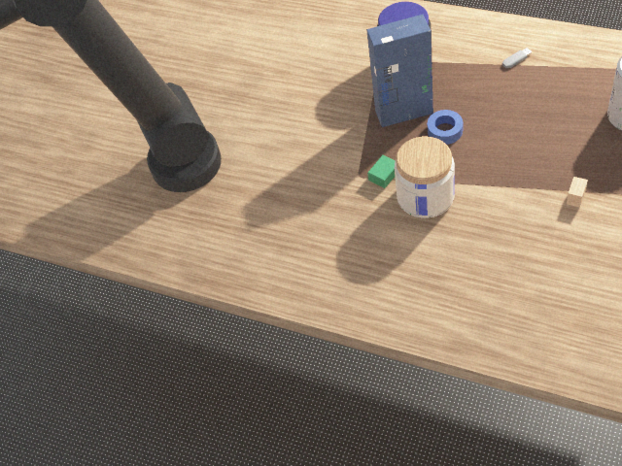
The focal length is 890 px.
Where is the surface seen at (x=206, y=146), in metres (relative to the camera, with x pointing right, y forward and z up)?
(-0.158, 1.357, 0.132)

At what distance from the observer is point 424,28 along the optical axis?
1289 millimetres

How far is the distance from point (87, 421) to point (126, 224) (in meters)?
0.73

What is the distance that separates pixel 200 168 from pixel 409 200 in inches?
13.07

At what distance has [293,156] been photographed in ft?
4.66

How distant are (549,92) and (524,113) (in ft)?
0.19

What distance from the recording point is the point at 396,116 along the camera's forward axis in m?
1.41

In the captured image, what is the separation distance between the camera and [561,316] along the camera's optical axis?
1201 mm

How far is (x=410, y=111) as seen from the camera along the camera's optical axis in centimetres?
141.3

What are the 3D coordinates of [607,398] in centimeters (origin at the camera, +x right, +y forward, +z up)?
(37.5, 112.9, -20.9)

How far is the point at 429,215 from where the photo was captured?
4.285ft

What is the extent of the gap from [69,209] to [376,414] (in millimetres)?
803

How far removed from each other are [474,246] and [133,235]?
516mm

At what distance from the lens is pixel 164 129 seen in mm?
1299

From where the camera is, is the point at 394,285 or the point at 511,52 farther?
the point at 511,52

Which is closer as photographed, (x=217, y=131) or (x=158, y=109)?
(x=158, y=109)

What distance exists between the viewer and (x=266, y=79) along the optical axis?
152.5 centimetres

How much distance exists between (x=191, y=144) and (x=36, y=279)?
3.295 ft

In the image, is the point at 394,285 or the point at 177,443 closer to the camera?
the point at 394,285

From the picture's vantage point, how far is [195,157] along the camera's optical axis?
136.5 cm

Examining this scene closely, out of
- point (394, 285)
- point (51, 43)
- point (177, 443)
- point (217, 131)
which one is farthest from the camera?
point (177, 443)

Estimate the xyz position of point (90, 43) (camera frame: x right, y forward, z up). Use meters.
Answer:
(-0.282, 1.146, 0.243)

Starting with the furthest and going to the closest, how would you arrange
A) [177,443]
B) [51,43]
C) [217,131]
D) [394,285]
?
[177,443], [51,43], [217,131], [394,285]
